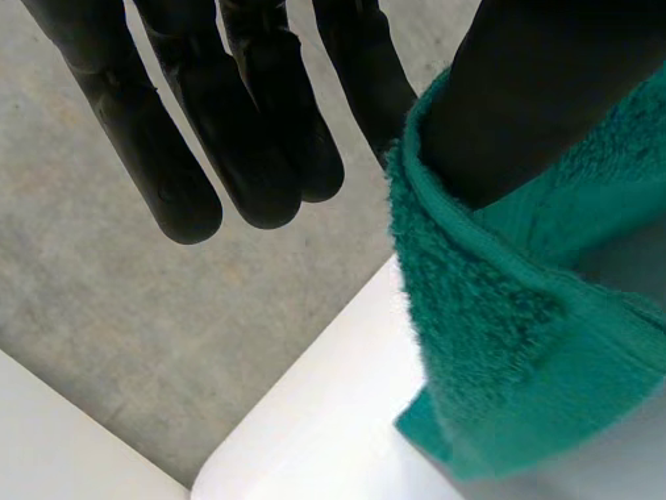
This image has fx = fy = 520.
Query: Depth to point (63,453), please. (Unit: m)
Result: 0.565 m, roughly.
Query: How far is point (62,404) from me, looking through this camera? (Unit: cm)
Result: Around 64.3 cm.
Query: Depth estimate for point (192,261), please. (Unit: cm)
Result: 68.8 cm.
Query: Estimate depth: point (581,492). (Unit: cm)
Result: Roughly 29.2 cm from the viewpoint.
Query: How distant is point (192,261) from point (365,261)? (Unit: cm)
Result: Approximately 24.2 cm.
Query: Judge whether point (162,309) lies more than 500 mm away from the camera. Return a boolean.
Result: True
